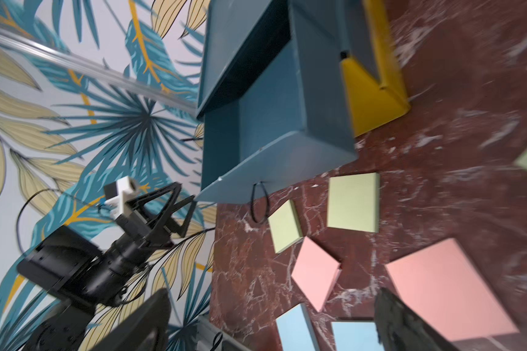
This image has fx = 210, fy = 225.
1. Left of the end effector or right of it, where's the green sticky note at <352, 200>?
(1) left (2) right
(2)
2. By how much should the gripper move forward to bring its tips level with the pink note at <440, 284>?
(1) 8.5 cm (2) 4.4 cm (3) 16.4 cm
(1)
3. How much approach distance remains between the fingertips and the green sticky note at <352, 200>?
(1) 20.5 cm (2) 34.3 cm
(1)
4. What lateral offset do the fingertips have to make up to be aligned with the pink note at <440, 284>?
(1) right: 17.5 cm (2) left: 17.5 cm
(1)
